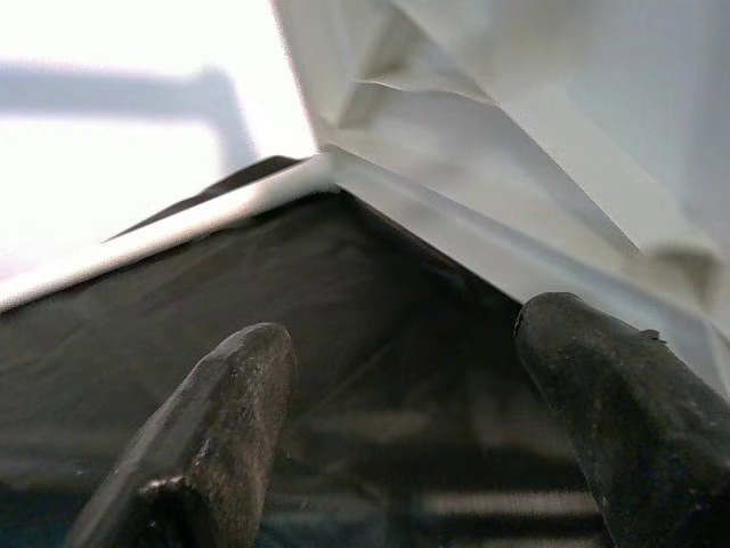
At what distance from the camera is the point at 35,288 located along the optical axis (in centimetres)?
43.7

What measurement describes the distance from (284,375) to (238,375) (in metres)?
0.018

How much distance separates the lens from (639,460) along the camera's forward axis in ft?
0.211

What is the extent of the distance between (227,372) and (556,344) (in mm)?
58

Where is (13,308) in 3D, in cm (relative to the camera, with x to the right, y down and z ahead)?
(-33.9, 3.3, 43.5)

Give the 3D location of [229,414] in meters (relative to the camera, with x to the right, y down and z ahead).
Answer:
(-0.020, 0.021, 0.067)

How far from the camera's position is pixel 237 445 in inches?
2.66

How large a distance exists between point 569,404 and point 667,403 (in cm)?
2.1

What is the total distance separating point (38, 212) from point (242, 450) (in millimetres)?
481

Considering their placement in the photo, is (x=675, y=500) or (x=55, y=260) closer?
(x=675, y=500)

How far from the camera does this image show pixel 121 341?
0.379 meters

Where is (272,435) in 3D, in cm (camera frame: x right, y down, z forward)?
(-1.8, 3.0, 8.5)

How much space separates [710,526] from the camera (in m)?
0.054

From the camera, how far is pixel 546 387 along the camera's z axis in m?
0.090

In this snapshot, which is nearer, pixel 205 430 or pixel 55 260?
pixel 205 430

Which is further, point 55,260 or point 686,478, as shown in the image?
point 55,260

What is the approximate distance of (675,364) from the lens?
67 mm

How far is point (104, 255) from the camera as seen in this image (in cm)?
47.0

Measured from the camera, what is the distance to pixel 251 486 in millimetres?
73

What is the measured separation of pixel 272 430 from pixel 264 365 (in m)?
0.014

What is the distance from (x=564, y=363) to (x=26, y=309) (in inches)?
20.45
